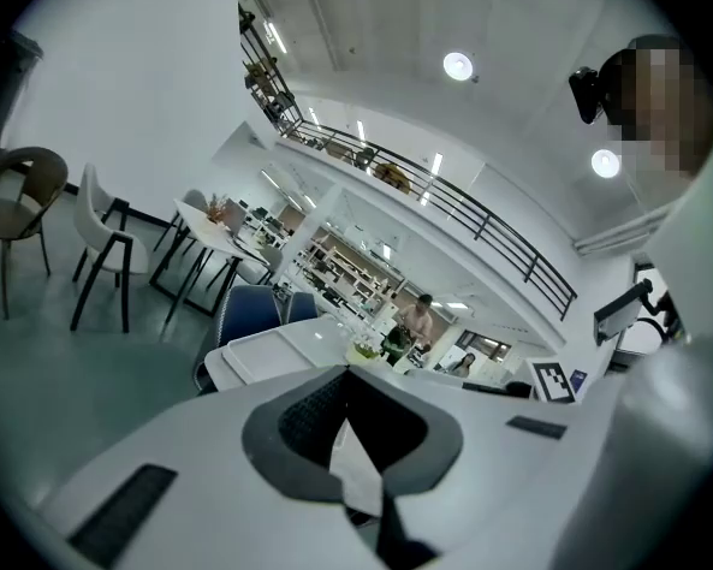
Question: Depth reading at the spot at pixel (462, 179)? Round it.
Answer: approx. 3.8 metres

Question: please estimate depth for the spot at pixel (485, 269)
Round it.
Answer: approx. 2.8 metres

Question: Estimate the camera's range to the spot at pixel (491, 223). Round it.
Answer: approx. 2.9 metres

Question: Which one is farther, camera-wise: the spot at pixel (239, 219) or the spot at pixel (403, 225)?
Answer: the spot at pixel (403, 225)

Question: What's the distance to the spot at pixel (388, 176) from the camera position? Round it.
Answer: approx. 3.4 metres

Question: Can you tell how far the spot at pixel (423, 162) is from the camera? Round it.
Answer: approx. 4.1 metres

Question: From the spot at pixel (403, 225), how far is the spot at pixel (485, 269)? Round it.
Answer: approx. 1.6 metres

